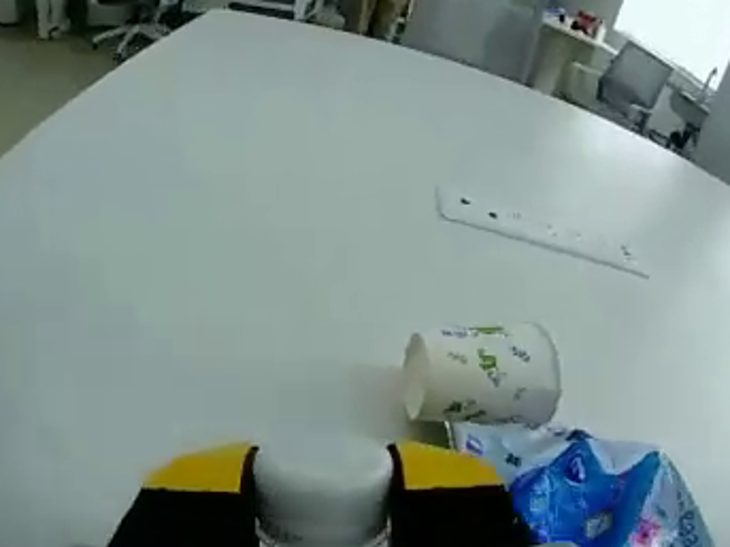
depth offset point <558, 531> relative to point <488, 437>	-3.9 cm
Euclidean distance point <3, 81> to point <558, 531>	305.2 cm
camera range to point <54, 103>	177.9 cm
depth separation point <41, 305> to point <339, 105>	32.0 cm
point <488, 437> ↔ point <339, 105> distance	47.1 cm
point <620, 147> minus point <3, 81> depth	-102.5 cm
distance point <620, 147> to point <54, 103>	241.6 cm
